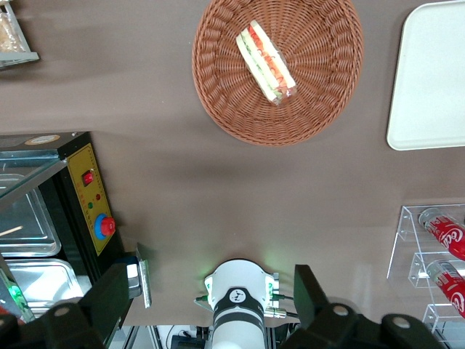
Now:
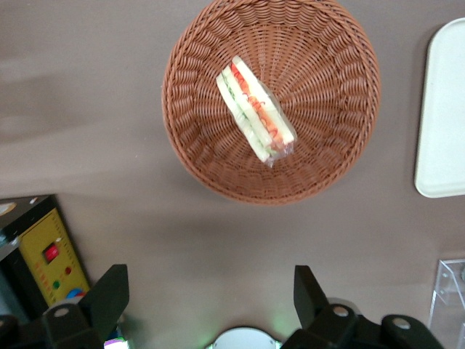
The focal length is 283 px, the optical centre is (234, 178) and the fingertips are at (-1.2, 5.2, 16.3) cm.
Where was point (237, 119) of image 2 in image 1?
[252, 69]
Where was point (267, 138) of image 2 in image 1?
[275, 83]
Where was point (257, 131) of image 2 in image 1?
[267, 78]
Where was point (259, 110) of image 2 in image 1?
[270, 62]
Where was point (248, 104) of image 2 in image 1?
[261, 58]
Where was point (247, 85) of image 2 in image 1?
[261, 43]
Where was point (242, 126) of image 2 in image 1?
[255, 75]
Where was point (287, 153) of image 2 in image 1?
[289, 95]
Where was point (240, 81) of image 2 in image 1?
[256, 40]
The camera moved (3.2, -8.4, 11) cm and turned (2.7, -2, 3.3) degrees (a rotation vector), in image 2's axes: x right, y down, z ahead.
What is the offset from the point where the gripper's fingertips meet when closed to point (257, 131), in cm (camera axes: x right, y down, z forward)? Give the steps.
In image 1: (267, 78)
Lens distortion: small
Without the rotation = (267, 78) rotated by (-2.7, 2, -3.3) degrees = (271, 90)
Disparity in y = 90 − 131 = -41 px
Pixels from centre = 90 − 178 = -88 px
Depth = (focal length × move down − pixels from centre × move ahead) ÷ disparity = (283 × (-8.4) − (-88) × 11) ÷ (-41) = (-2377.2 − (-968)) ÷ (-41) = -1409.2 ÷ (-41) = 34.4 cm
Right of the camera = (x − centre x) × depth ÷ focal length = (257 − 234) × 34.4 ÷ 283 = 2.8 cm
Down from the camera = (y − centre y) × depth ÷ focal length = (131 − 178) × 34.4 ÷ 283 = -5.7 cm
From the fingertips = (right, down, depth) − fingertips = (2.8, -5.7, 34.4) − (-1.2, 5.2, 16.3) = (4.0, -10.9, 18.1) cm
Between the fingers? no
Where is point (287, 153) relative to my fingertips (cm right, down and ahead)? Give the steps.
In image 1: (289, 95)
Lens distortion: small
Without the rotation = (289, 95) rotated by (-2.7, 2, -3.3) degrees = (294, 105)
Disparity in y = 105 − 153 = -48 px
Pixels from centre = 105 − 178 = -73 px
Depth = (focal length × move down − pixels from centre × move ahead) ÷ disparity = (283 × (-8.4) − (-73) × 11) ÷ (-48) = (-2377.2 − (-803)) ÷ (-48) = -1574.2 ÷ (-48) = 32.8 cm
Right of the camera = (x − centre x) × depth ÷ focal length = (287 − 234) × 32.8 ÷ 283 = 6.1 cm
Down from the camera = (y − centre y) × depth ÷ focal length = (153 − 178) × 32.8 ÷ 283 = -2.9 cm
From the fingertips = (right, down, depth) − fingertips = (6.1, -2.9, 32.8) − (-1.2, 5.2, 16.3) = (7.3, -8.1, 16.5) cm
Between the fingers? no
